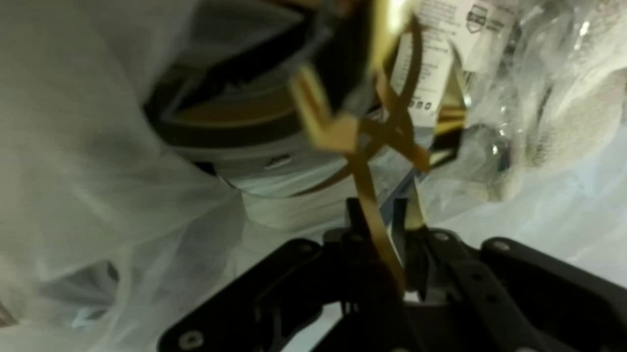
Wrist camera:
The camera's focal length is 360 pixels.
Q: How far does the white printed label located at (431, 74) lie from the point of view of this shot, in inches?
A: 5.8 in
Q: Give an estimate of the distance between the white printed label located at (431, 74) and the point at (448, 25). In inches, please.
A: 0.8 in
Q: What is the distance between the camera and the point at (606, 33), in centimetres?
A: 12.8 cm
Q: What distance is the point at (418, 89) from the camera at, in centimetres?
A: 14.9 cm
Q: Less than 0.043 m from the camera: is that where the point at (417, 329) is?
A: No
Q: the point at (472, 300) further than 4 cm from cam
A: Yes
